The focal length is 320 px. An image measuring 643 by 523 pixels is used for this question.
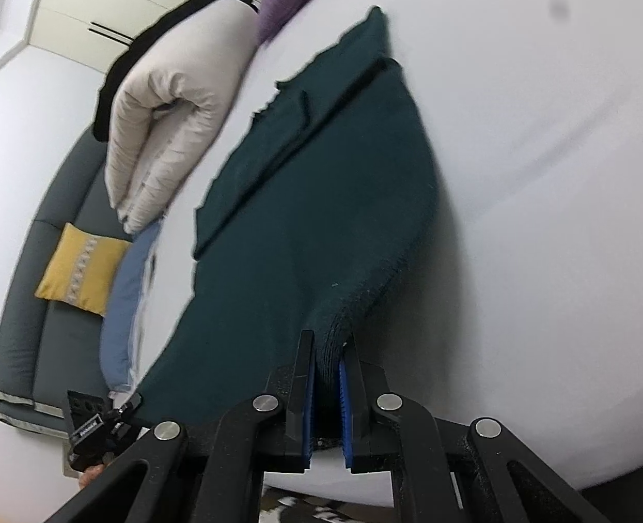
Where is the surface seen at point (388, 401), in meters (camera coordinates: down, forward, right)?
(0.038, 0.082, 0.018)

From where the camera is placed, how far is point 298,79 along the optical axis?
52.3cm

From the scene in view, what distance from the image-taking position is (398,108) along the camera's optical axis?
0.302m

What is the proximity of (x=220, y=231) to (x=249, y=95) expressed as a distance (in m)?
0.473

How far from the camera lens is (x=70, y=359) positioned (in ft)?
4.528

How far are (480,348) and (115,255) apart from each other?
1.928 metres

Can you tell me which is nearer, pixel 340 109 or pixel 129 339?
pixel 340 109

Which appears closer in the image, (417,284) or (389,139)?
(417,284)

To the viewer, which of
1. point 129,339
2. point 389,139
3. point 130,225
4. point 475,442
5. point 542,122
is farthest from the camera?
point 130,225

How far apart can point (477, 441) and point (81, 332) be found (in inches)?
80.01

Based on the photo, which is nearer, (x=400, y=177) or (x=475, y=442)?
(x=475, y=442)

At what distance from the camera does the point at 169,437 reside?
2.61 inches

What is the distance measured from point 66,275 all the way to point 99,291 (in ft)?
0.816

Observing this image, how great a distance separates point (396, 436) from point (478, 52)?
0.311 meters

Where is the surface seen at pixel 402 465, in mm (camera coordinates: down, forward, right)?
(45, 61, 18)

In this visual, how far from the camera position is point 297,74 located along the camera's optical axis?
1.773 ft

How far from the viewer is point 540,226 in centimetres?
17.7

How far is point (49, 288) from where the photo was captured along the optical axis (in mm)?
1391

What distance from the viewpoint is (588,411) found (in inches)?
4.72

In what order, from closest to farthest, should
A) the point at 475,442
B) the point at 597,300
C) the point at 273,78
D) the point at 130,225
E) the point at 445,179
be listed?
the point at 475,442, the point at 597,300, the point at 445,179, the point at 273,78, the point at 130,225

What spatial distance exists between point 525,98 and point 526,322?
0.165 metres

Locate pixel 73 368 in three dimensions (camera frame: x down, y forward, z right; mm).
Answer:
(596, 1371, -1414)

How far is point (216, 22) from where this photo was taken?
2.970 ft
